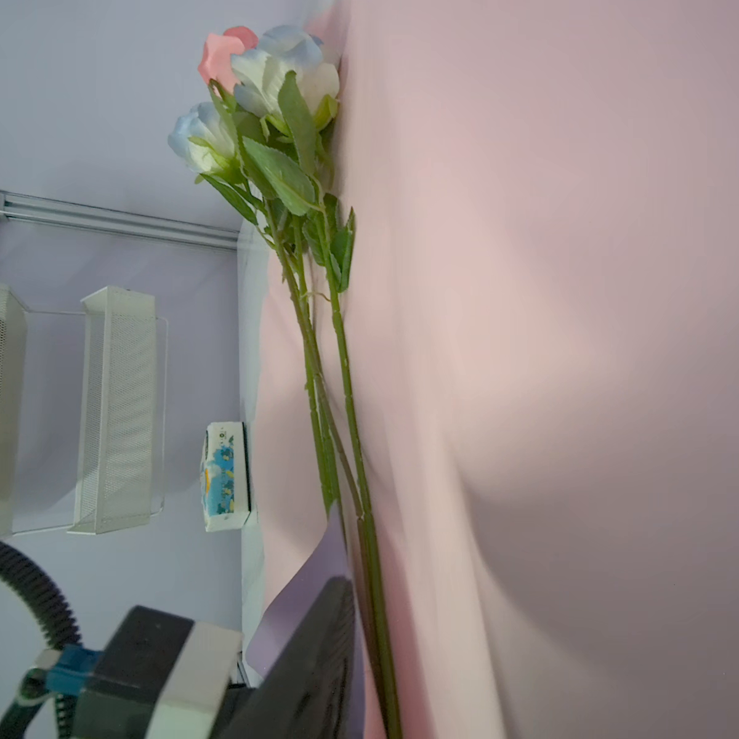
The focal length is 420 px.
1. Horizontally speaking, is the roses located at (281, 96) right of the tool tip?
Nope
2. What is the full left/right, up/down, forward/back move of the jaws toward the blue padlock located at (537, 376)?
I can't find the blue padlock in this picture.
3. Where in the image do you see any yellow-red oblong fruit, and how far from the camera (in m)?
The camera can't see the yellow-red oblong fruit from here.
